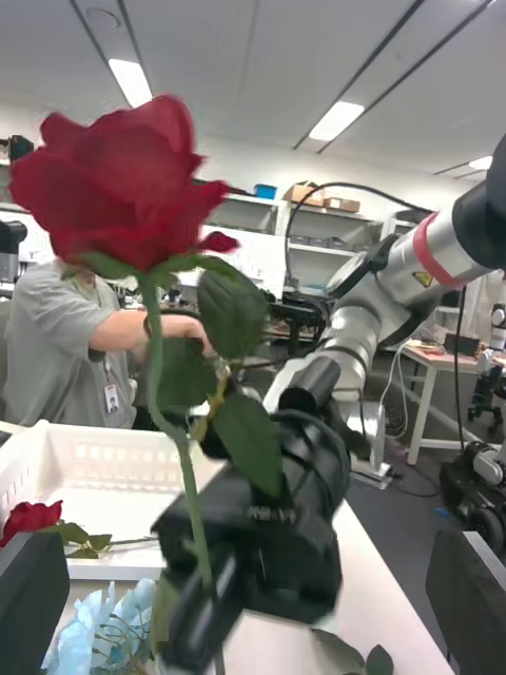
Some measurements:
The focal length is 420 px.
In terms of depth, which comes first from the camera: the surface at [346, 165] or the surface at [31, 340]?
The surface at [31, 340], it seems.

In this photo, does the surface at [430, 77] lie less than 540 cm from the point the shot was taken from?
yes

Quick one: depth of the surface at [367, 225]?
About 546 cm.

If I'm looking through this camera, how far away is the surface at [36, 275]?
About 106 cm from the camera.

